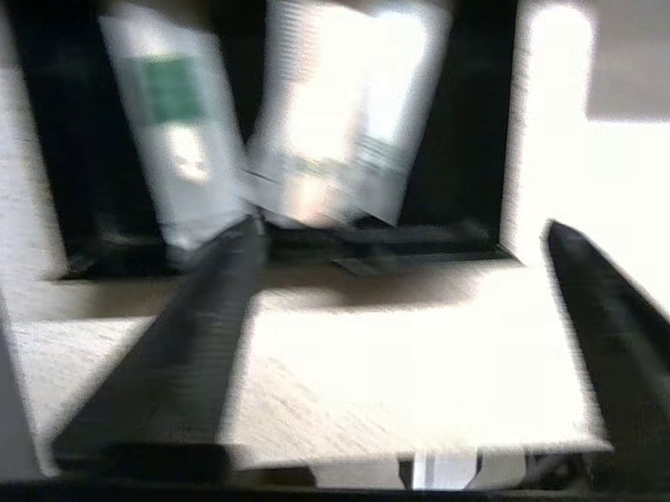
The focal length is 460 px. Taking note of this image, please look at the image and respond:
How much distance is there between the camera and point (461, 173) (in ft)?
0.739

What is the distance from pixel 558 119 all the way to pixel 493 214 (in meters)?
0.069

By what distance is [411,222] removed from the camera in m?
0.234

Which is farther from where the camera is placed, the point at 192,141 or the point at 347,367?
the point at 347,367

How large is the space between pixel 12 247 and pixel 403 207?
0.677ft

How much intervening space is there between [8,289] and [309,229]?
0.169 meters

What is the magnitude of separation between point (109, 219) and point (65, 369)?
4.04 inches

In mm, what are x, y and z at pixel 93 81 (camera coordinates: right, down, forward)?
(-110, -78, 218)

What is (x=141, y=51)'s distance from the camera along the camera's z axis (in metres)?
0.202

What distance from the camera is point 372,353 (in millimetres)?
275

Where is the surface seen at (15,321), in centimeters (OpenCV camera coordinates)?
(-17.6, 3.9, 26.2)

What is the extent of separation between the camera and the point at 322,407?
0.282 metres

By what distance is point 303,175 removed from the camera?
0.216 meters

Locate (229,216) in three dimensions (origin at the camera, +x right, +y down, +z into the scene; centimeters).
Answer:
(-5.2, -1.7, 22.9)

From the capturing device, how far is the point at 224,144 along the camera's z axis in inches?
8.56

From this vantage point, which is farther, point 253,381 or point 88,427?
point 253,381

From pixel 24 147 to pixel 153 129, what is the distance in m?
0.075

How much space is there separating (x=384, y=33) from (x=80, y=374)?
0.820 ft

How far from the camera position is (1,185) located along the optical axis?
24.2 centimetres

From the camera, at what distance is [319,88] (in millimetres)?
200

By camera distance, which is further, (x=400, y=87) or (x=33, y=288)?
(x=33, y=288)

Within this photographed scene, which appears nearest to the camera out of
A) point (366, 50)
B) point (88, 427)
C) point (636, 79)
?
point (88, 427)

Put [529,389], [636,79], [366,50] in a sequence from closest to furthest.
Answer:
[366,50], [636,79], [529,389]
